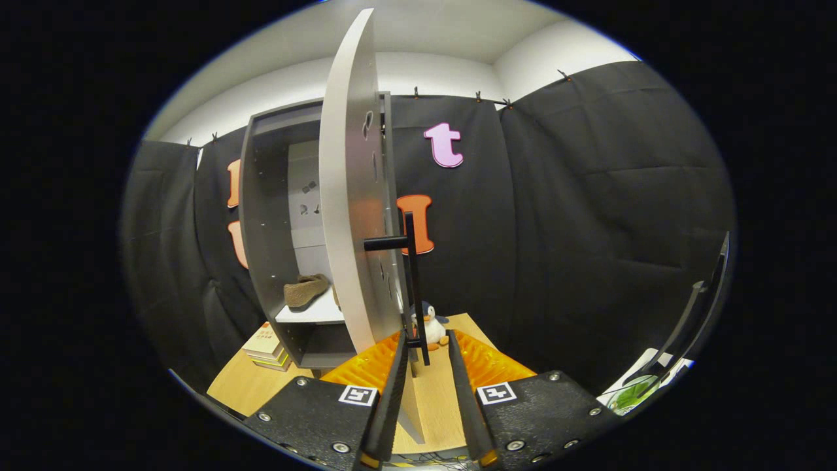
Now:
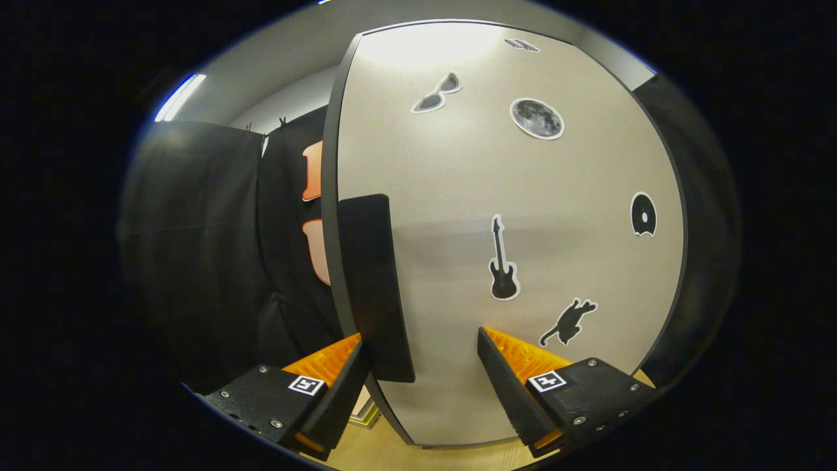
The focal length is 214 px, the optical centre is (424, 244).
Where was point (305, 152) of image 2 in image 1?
[229, 167]
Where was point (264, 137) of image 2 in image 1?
[199, 149]
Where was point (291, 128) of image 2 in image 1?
[220, 143]
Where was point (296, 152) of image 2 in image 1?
[223, 166]
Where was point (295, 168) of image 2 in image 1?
[222, 180]
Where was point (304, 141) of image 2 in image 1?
[229, 157]
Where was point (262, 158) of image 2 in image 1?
[198, 168]
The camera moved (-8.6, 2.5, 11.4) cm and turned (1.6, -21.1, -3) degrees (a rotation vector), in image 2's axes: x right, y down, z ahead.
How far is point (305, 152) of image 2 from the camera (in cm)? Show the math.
Same point in image 1: (229, 167)
Lens distortion: too large to triangulate
Estimated depth ≈ 64.9 cm
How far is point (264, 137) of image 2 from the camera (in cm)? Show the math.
Same point in image 1: (199, 149)
Lens distortion: too large to triangulate
Estimated depth ≈ 68.0 cm
